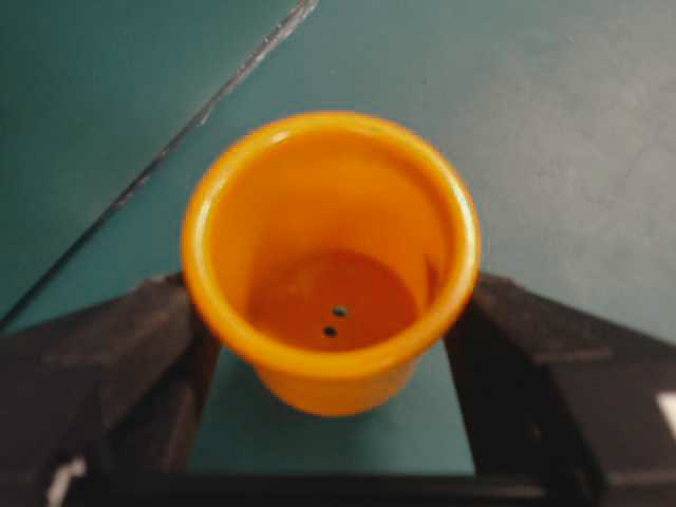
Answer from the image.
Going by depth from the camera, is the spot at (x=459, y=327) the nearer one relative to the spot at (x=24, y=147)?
Yes.
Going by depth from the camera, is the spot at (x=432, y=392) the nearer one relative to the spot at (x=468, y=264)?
No.
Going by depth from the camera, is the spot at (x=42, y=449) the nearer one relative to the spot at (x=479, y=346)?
Yes.
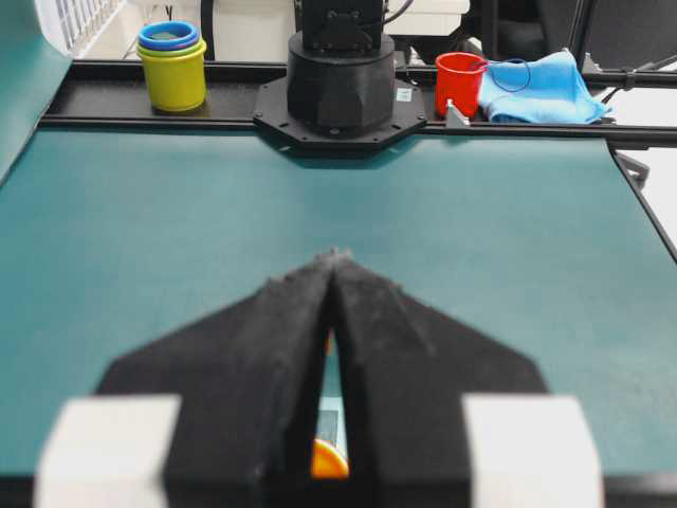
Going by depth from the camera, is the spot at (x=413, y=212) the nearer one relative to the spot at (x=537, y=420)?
No.
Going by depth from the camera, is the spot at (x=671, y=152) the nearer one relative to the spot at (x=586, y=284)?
No.
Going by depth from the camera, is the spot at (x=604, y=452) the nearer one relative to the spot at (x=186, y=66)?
Yes.
